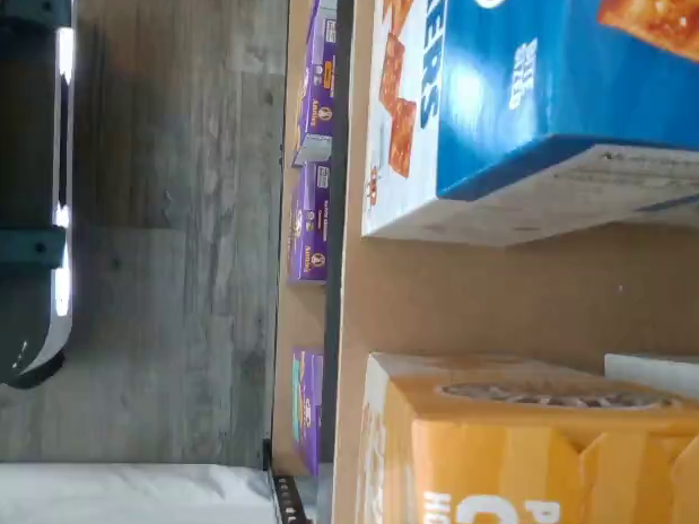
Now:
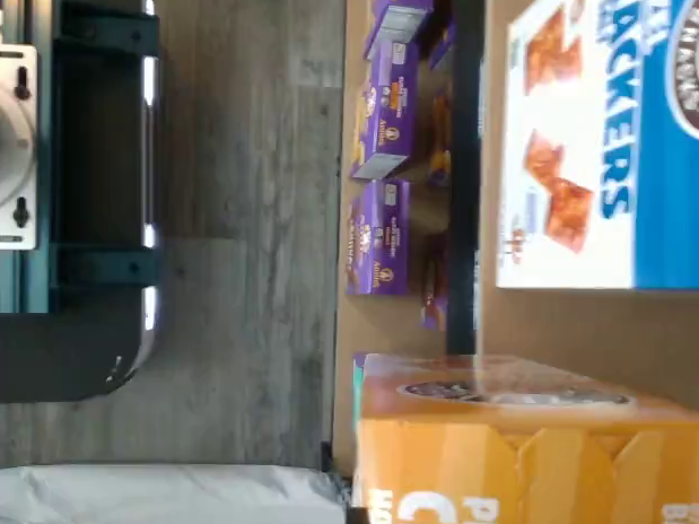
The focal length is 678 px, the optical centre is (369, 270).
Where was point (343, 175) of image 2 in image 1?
[285, 163]
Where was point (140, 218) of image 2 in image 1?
[51, 198]
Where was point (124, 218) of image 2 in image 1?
[32, 195]
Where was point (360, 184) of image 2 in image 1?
[298, 170]
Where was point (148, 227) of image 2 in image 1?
[63, 208]
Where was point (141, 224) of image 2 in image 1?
[53, 204]
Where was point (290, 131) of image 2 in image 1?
[233, 119]
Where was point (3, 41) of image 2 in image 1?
out of view
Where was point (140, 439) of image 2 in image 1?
[71, 437]
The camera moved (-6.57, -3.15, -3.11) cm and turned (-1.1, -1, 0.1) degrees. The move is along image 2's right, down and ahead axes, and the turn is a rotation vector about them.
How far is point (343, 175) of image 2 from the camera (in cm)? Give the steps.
Same point in image 1: (285, 163)
Lens distortion: small
Corrected for the turn = (285, 163) rotated by (1.1, 1, -0.1) degrees = (297, 150)
Disparity in x = 297 − 343 = -46 px
Pixels from centre = 297 − 369 = -72 px
Depth = (focal length × move right − pixels from centre × move ahead) / disparity = (678 × (-6.57) − (-72) × (-3.11)) / (-46) = (-4454.46 − 223.92) / (-46) = -4678.38 / (-46) = 101.7 cm
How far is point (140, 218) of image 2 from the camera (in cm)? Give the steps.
Same point in image 1: (51, 198)
Lens distortion: small
Corrected for the turn = (51, 198) rotated by (1.1, 1, -0.1) degrees = (65, 186)
Disparity in x = 65 − 140 = -75 px
Pixels from centre = 65 − 369 = -304 px
Depth = (focal length × move right − pixels from centre × move ahead) / disparity = (678 × (-6.57) − (-304) × (-3.11)) / (-75) = (-4454.46 − 945.44) / (-75) = -5399.9 / (-75) = 72.0 cm
